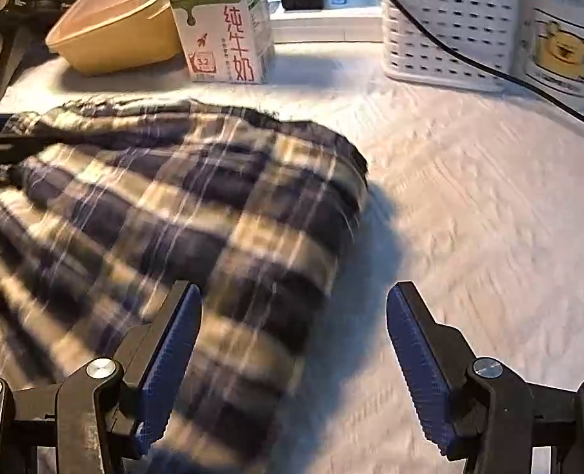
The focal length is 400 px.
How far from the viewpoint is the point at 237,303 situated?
0.15 meters

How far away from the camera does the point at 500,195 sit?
0.642 ft

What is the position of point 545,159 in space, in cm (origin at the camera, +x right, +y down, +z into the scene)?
(15.6, -4.3, 20.4)

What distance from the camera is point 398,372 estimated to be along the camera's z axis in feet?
0.50

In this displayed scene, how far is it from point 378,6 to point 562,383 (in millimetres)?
316

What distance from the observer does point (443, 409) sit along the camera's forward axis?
71 mm

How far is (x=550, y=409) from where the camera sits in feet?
0.22

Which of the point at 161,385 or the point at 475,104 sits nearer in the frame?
the point at 161,385

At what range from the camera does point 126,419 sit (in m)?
0.07

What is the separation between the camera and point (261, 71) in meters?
0.28

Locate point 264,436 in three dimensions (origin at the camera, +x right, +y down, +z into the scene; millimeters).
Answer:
(-10, 74, 133)

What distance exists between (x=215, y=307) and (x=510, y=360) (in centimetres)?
12.5

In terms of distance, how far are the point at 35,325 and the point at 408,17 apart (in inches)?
10.91

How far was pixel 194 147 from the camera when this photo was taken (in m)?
0.18

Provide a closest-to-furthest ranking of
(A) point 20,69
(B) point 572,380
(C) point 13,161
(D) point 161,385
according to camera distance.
(D) point 161,385
(B) point 572,380
(C) point 13,161
(A) point 20,69

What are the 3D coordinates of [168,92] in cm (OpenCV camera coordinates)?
(-10.2, -11.6, 29.8)

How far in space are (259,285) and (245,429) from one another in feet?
0.18

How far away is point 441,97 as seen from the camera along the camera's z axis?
0.25 m

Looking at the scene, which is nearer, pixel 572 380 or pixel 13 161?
pixel 572 380

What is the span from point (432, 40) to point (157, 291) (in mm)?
224

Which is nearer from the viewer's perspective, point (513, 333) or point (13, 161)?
point (513, 333)

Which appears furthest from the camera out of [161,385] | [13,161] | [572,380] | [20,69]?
[20,69]

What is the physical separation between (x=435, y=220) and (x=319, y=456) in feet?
0.41
